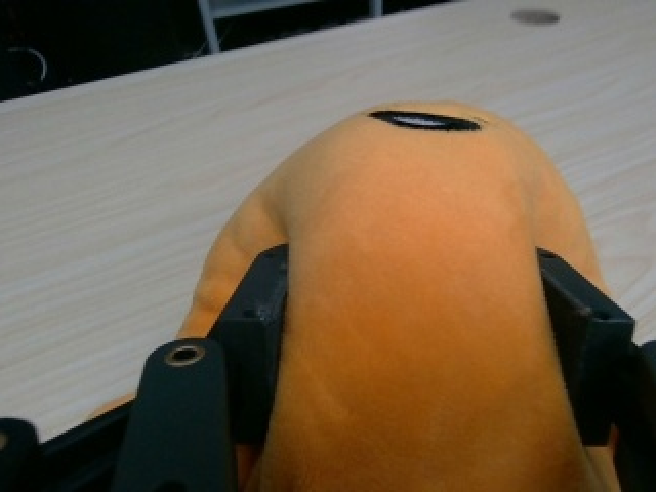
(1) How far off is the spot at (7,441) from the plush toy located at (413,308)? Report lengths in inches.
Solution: 2.3
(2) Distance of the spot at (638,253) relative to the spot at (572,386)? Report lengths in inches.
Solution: 6.7
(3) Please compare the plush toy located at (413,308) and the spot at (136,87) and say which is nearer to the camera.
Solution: plush toy located at (413,308)
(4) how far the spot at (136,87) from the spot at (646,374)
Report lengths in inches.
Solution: 16.3
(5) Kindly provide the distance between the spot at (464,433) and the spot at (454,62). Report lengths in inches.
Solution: 14.3
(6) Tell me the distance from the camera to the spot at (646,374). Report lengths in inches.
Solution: 2.4
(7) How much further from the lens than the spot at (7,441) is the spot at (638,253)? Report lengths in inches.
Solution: 5.8
